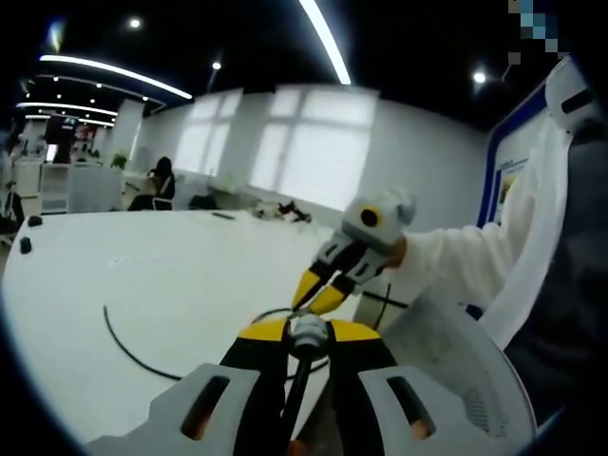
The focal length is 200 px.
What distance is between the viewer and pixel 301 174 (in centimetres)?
261.9

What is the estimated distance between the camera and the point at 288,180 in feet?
8.809

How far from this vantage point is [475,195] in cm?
190.1

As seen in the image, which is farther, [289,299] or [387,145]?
[387,145]

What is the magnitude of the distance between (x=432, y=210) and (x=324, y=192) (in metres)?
1.410

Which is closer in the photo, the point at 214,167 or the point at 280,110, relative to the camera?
the point at 280,110

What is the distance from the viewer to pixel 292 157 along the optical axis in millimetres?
2641

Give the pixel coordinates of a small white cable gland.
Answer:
(309,333)

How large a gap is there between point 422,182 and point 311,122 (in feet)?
5.520

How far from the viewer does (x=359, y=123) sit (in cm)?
231.7

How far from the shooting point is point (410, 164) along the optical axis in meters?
2.164

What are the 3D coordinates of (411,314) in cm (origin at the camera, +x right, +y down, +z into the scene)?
(16.3, 13.2, 26.3)

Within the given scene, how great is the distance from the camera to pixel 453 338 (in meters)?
0.172

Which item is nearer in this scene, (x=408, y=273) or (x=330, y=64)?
(x=408, y=273)

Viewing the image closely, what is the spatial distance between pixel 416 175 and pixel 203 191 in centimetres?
238.1

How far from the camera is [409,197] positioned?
235mm

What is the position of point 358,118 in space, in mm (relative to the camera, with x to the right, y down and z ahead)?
(680, -1477, 2311)

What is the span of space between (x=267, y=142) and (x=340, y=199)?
1376mm
